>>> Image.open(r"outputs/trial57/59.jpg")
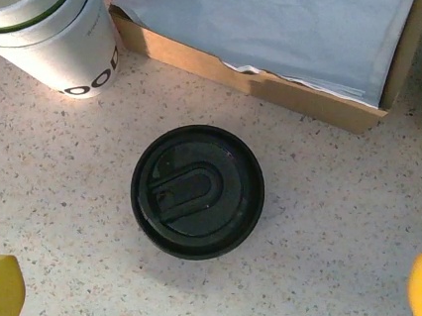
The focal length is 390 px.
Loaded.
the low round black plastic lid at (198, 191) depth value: 251 millimeters.
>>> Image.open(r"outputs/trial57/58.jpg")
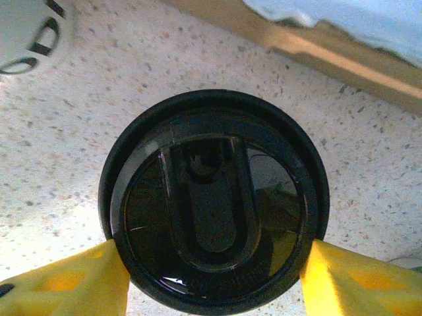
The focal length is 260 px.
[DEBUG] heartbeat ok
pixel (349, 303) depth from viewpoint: 60 millimeters.
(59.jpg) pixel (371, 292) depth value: 283 millimeters.
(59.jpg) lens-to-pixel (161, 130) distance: 312 millimeters.
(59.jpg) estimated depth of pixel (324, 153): 305 millimeters.
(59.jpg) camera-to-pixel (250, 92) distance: 308 millimeters.
